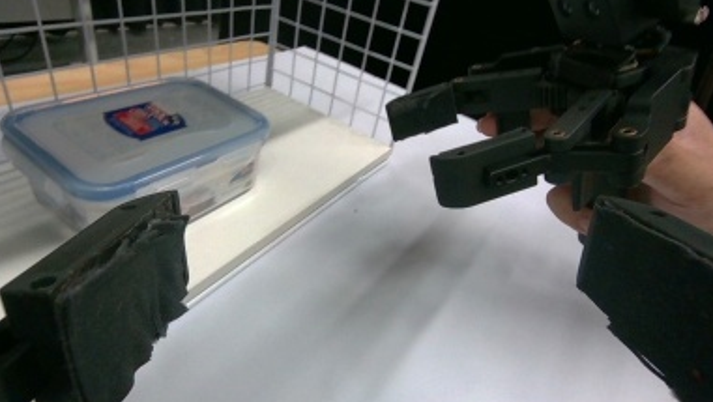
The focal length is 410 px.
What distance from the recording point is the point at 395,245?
295mm

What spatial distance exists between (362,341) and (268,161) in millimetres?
160

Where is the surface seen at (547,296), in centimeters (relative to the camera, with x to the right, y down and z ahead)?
(13.4, 6.7, 29.0)

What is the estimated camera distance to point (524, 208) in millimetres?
377

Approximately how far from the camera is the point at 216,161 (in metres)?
0.227

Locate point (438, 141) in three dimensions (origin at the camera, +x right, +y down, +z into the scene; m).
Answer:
(0.090, -0.066, 0.447)

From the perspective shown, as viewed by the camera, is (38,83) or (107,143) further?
(38,83)

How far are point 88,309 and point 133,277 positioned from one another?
0.010 meters

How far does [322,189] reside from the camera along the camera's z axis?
306mm

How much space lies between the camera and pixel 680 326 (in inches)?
2.78

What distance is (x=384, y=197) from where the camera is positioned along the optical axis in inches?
13.41

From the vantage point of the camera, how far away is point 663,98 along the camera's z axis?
168mm

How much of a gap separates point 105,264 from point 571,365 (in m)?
0.264

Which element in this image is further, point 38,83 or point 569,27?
point 38,83

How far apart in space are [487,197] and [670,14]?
0.368 feet

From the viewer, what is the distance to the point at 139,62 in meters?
0.442

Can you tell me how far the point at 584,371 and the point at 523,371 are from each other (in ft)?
0.136

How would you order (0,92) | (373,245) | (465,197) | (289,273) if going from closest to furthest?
1. (465,197)
2. (289,273)
3. (373,245)
4. (0,92)

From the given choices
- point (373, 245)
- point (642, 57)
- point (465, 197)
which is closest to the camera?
point (465, 197)

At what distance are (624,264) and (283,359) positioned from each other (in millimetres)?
169

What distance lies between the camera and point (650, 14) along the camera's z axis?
7.06 inches

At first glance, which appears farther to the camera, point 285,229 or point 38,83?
point 38,83

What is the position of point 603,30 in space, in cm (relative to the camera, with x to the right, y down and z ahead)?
(11.6, -8.0, 19.2)
